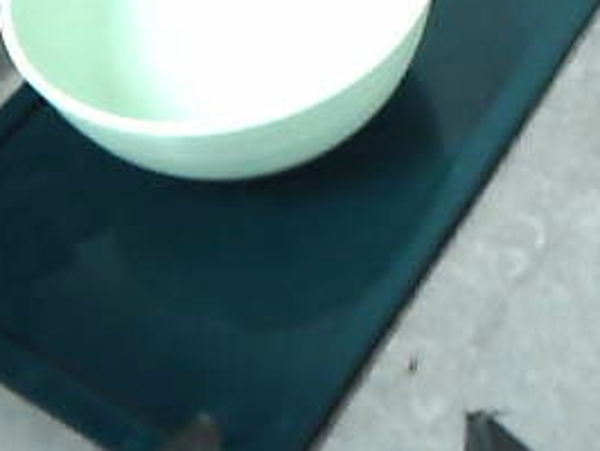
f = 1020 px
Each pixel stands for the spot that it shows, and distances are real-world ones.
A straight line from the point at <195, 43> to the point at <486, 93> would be 10.3 centimetres long.
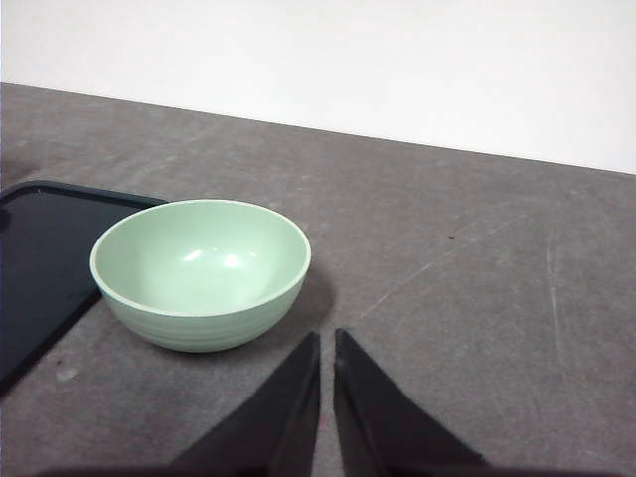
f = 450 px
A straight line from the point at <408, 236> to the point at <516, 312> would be 13.0 centimetres long.
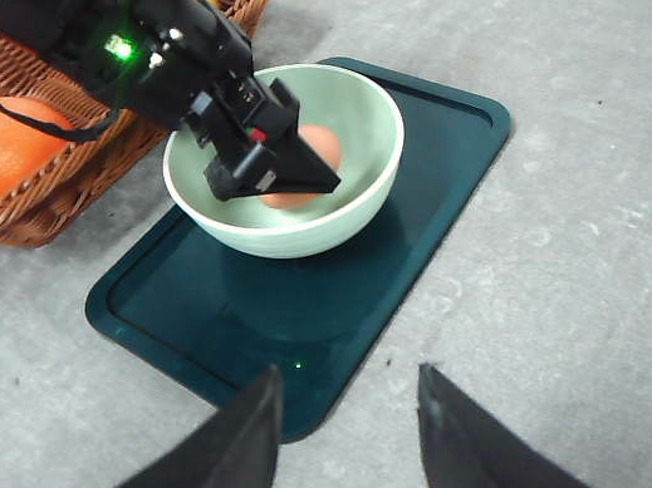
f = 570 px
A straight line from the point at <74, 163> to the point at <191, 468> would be 28.9 centimetres long.
